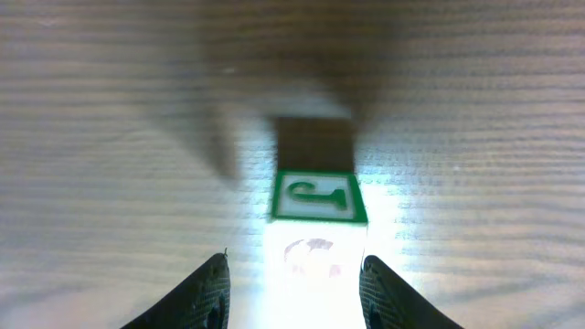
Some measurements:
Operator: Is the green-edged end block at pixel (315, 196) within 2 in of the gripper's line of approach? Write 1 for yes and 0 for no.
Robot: 1
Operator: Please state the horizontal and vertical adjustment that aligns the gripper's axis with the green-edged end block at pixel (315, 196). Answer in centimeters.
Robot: The gripper should go 0.8 cm right and 2.1 cm up.
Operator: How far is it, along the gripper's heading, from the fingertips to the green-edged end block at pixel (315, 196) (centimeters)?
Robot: It's 1.1 cm.
